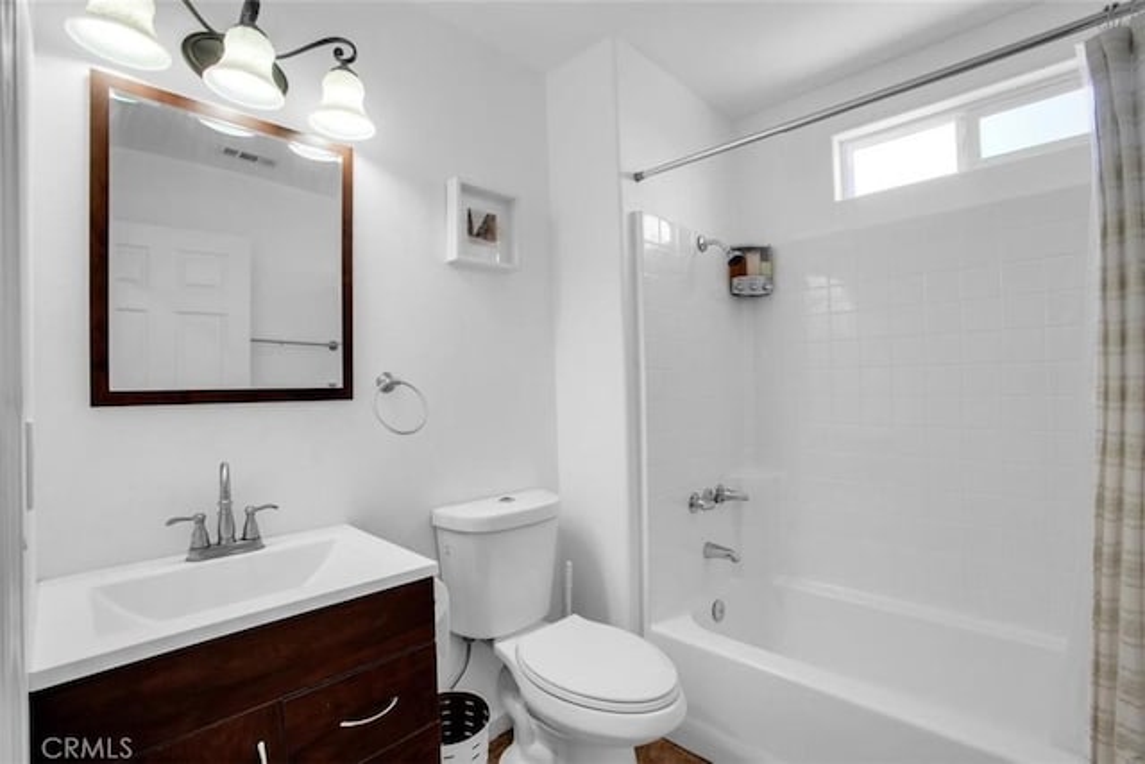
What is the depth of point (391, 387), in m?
1.76
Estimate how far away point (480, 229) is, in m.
1.99
